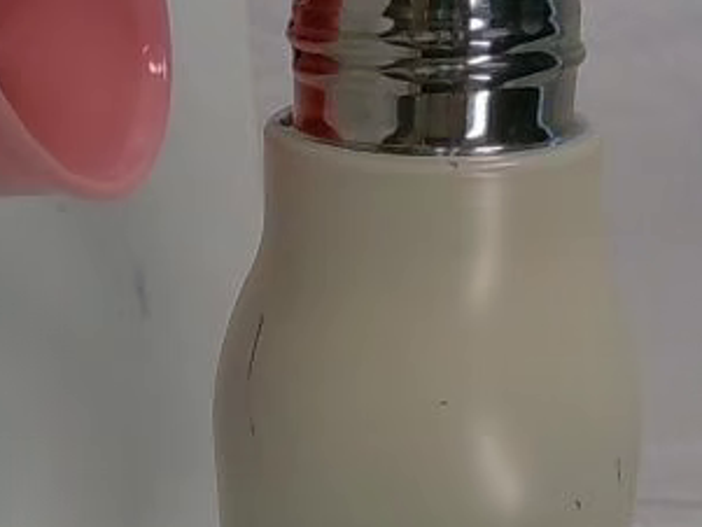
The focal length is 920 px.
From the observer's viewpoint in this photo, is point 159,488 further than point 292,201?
Yes

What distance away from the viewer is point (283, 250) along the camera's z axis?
0.428 feet

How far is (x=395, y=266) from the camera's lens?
0.12m

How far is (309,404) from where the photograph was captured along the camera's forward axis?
128mm

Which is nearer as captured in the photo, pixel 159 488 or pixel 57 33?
pixel 57 33

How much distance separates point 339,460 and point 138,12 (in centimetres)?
8.6

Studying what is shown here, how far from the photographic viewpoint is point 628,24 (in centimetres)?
53.8

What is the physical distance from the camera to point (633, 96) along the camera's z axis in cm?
53.3

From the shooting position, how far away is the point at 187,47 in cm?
41.7

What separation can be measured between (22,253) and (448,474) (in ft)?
0.60

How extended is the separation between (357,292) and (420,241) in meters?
0.01

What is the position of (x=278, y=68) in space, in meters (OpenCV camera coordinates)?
(-0.046, -0.124, 0.587)

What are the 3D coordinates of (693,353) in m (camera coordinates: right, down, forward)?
(0.194, 0.051, 0.513)

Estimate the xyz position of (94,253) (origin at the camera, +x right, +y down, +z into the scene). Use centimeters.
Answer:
(-8.5, -0.3, 31.0)

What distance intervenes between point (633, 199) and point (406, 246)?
43.9cm

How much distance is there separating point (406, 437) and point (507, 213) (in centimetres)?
3.3

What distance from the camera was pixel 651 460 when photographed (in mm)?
512

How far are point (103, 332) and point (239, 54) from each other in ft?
0.75

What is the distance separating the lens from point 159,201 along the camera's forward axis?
0.37 meters

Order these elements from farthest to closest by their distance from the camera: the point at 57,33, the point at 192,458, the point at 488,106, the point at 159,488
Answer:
the point at 192,458, the point at 159,488, the point at 57,33, the point at 488,106

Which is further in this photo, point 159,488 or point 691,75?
point 691,75

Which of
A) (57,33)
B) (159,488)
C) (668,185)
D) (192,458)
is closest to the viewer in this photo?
(57,33)

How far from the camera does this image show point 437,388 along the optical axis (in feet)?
0.40
